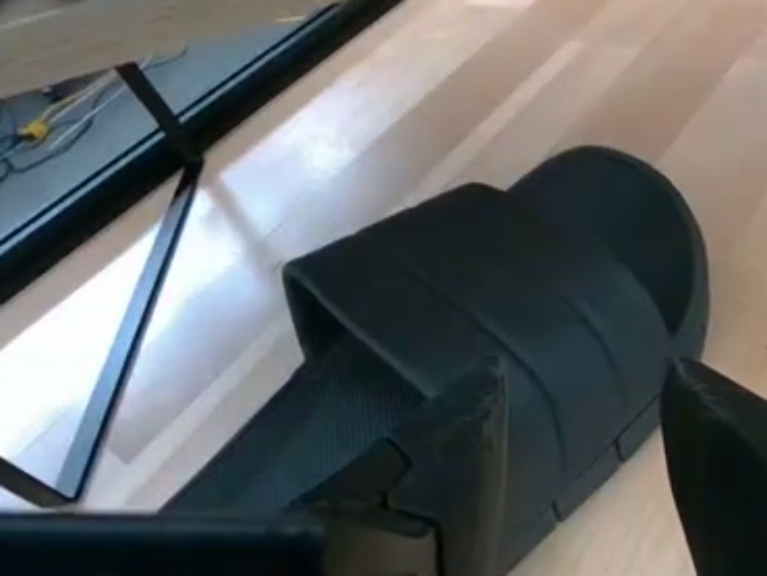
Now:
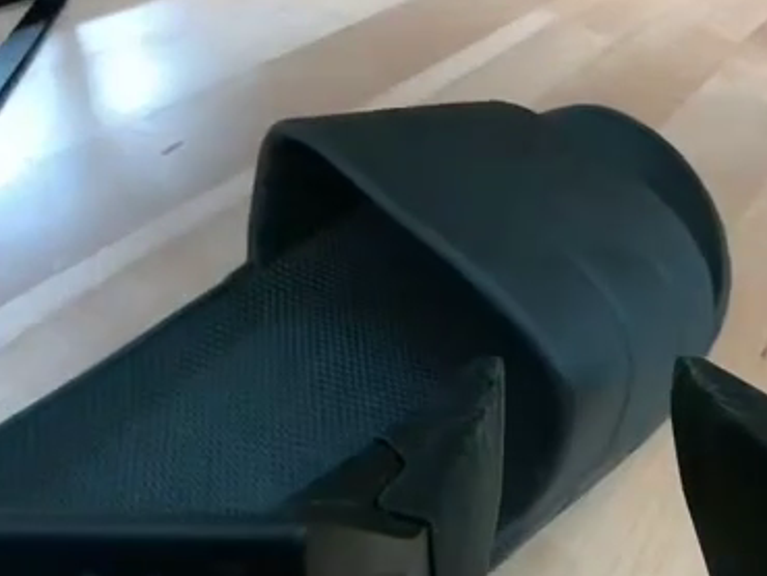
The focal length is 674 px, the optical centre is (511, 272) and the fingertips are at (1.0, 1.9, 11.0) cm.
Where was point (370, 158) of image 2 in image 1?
[340, 288]
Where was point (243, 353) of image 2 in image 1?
[312, 430]
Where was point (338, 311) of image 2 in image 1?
[374, 386]
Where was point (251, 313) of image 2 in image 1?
[312, 399]
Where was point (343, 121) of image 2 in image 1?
[327, 249]
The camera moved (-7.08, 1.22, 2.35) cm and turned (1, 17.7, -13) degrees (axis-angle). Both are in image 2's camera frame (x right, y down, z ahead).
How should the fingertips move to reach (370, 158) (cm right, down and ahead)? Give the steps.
Match in image 1: (340, 288)
Lens distortion: small
With the camera's turn undone = (340, 288) rotated by (-1, -17.7, 13) degrees = (92, 233)
Shift in x = 92 - 370 = -278 px
Pixels from centre = 92 - 511 = -419 px
Depth = (focal length · move right - pixels from centre · move ahead) / shift = (674 · (-7.08) - (-419) · 2.35) / (-278) = (-4771.92 - (-984.65)) / (-278) = -3787.27 / (-278) = 13.6 cm
Right of the camera = (x - centre x) · depth / focal length = (370 - 511) · 13.6 / 674 = -2.8 cm
Down from the camera = (y - centre y) · depth / focal length = (158 - 272) · 13.6 / 674 = -2.3 cm
Offset = (right, down, depth) - fingertips = (-2.8, -2.3, 13.6) - (1.0, 1.9, 11.0) = (-3.8, -4.2, 2.6) cm
Is that point where the fingertips would close? no
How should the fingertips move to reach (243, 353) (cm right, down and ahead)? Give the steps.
Match in image 1: (312, 430)
Lens distortion: small
With the camera's turn undone = (312, 430) rotated by (-1, -17.7, 13) degrees = (14, 386)
Shift in x = 14 - 243 = -229 px
Pixels from centre = 14 - 511 = -497 px
Depth = (focal length · move right - pixels from centre · move ahead) / shift = (674 · (-7.08) - (-497) · 2.35) / (-229) = (-4771.92 - (-1167.95)) / (-229) = -3603.97 / (-229) = 15.7 cm
Right of the camera = (x - centre x) · depth / focal length = (243 - 511) · 15.7 / 674 = -6.2 cm
Down from the camera = (y - centre y) · depth / focal length = (353 - 272) · 15.7 / 674 = 1.9 cm
Offset = (right, down, depth) - fingertips = (-6.2, 1.9, 15.7) - (1.0, 1.9, 11.0) = (-7.2, 0.0, 4.7) cm
Is that point where the fingertips would close? no
